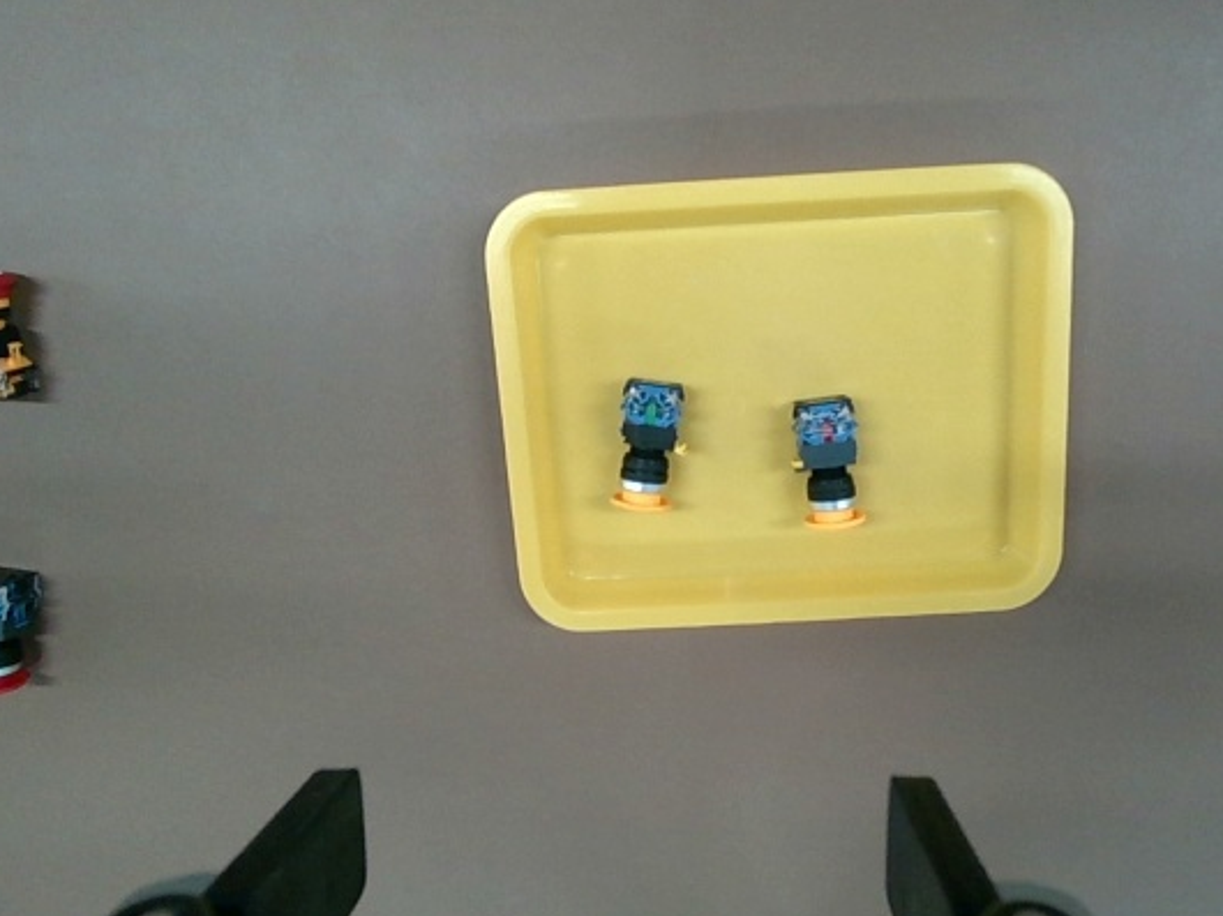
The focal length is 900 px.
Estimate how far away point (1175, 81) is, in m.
0.51
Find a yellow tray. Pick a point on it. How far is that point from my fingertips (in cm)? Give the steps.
Where the fingertips would meet: at (637, 797), depth: about 16.4 cm
Yellow tray: at (908, 289), depth: about 53.7 cm
Ahead = object depth - fingertip depth = 53.7 - 16.4 = 37.3 cm
Right of the fingertips: about 13.8 cm
Down from the fingertips: about -16.9 cm
Total distance = sqrt(ahead^2 + right^2 + down^2) = sqrt(37.3^2 + 13.8^2 + (-16.9)^2) = 43.2 cm
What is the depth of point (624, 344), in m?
0.55
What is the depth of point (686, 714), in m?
0.60
